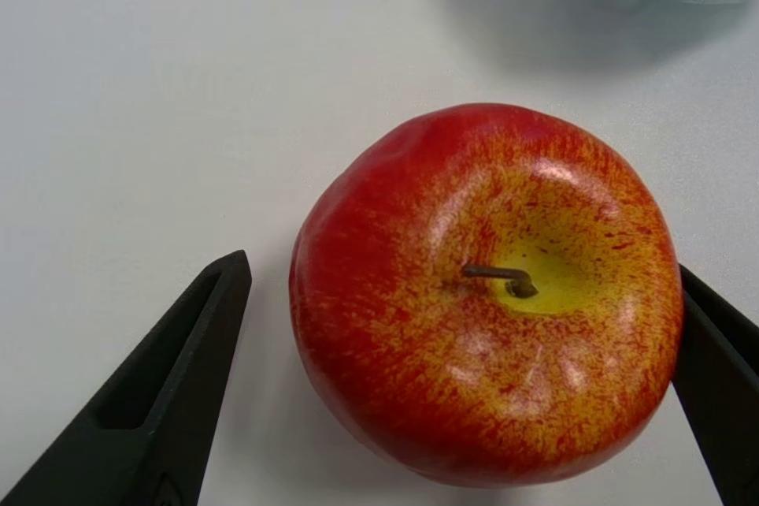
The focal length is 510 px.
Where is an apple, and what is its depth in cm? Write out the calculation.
Location: (487, 286)
Endpoints: (291, 315), (679, 275)
Size in pixels = √((679 - 291)² + (315 - 275)²) = 390 px
Actual size ≈ 6.9 cm
Distance = focal length · actual size / size in pixels = 510 · 6.9 / 390 = 9.0 cm
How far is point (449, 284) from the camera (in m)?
0.081
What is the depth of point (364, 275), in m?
0.081
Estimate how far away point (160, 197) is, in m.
0.145
